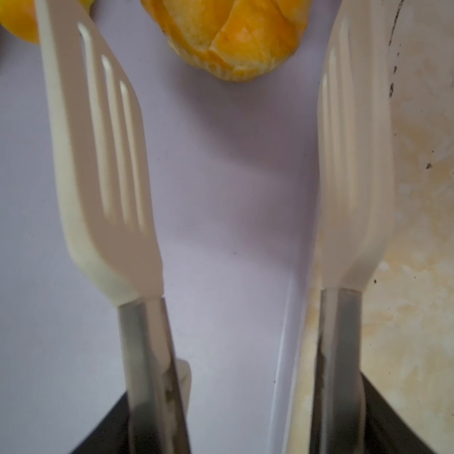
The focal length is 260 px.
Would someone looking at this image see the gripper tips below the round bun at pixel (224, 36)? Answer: yes
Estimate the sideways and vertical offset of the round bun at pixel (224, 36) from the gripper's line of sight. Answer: left by 0.8 centimeters and up by 10.5 centimeters
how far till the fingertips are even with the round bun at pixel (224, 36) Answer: 7.2 centimeters
